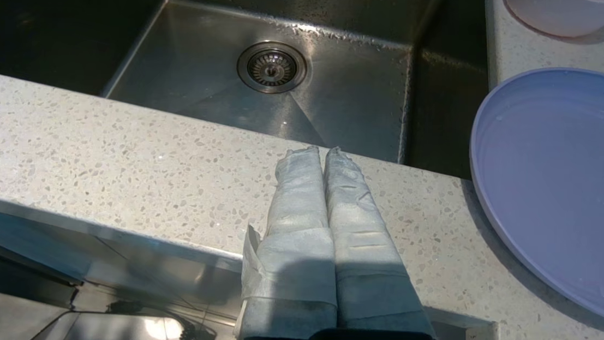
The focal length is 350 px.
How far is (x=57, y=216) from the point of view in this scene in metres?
0.231

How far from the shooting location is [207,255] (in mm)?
229

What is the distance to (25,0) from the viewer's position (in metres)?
0.389

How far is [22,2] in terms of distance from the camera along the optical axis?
0.386m

